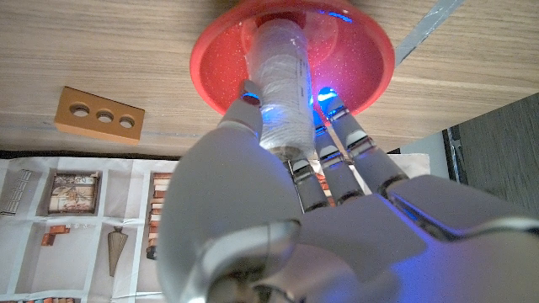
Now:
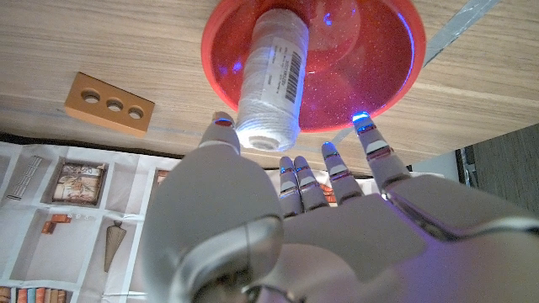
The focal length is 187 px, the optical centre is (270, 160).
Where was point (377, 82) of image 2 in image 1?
[357, 83]
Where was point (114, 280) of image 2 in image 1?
[120, 283]
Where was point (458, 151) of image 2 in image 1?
[445, 130]
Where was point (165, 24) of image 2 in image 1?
[150, 38]
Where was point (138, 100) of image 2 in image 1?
[128, 109]
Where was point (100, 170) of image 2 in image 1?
[94, 178]
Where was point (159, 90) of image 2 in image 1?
[148, 98]
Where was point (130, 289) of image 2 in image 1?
[137, 290]
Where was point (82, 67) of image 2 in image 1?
[68, 82]
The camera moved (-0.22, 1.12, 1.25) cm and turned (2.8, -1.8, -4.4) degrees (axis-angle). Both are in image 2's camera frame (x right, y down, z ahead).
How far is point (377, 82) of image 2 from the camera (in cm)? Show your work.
In image 1: (357, 83)
Lens distortion: small, but non-square pixels can throw off triangulation
Depth by eye ≈ 16.6 cm
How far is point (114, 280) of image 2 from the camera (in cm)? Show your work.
In image 1: (120, 283)
Lens distortion: small, but non-square pixels can throw off triangulation
Depth by eye ≈ 55.4 cm
